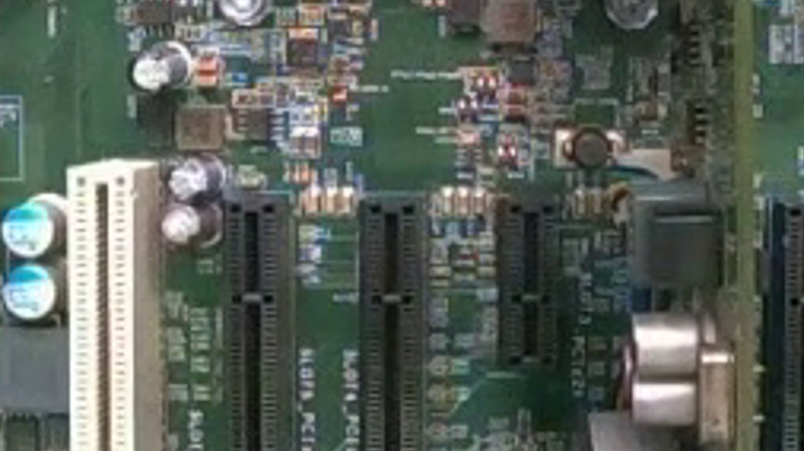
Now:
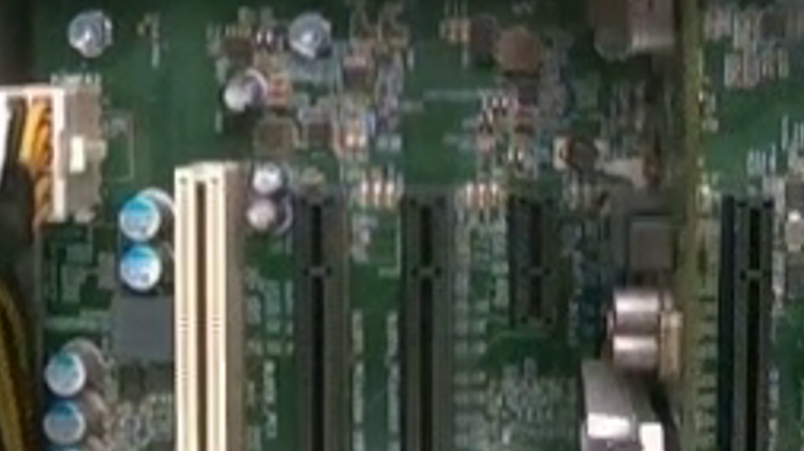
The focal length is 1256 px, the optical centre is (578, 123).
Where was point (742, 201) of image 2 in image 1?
[793, 207]
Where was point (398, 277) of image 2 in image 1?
[357, 305]
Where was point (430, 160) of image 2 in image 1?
[398, 156]
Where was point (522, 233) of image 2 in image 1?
[514, 249]
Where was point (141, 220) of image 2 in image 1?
[29, 232]
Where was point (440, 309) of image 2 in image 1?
[409, 346]
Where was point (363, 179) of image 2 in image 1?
[314, 180]
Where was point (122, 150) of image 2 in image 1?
[10, 144]
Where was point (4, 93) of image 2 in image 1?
out of view
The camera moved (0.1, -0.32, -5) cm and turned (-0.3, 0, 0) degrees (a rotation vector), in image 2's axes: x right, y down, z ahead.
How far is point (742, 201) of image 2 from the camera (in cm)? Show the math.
In image 1: (793, 207)
Lens distortion: small
With the camera's turn undone = (793, 207) rotated by (0.3, 0, 0) degrees = (793, 200)
Parallax in x = 793 - 742 = 51 px
Pixels from centre = 793 - 578 = 215 px
Depth = (focal length × move right - pixels from centre × move ahead) / parallax = (1256 × 0.1 - 215 × (-5)) / 51 = (125.6 - (-1075)) / 51 = 1200.6 / 51 = 23.5 cm
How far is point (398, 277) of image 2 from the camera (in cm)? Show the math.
In image 1: (357, 305)
Lens distortion: small
With the camera's turn undone = (357, 305) rotated by (0.3, 0, 0) degrees = (357, 298)
Parallax in x = 357 - 398 = -41 px
Pixels from centre = 357 - 578 = -221 px
Depth = (focal length × move right - pixels from centre × move ahead) / parallax = (1256 × 0.1 - (-221) × (-5)) / (-41) = (125.6 - 1105) / (-41) = -979.4 / (-41) = 23.9 cm
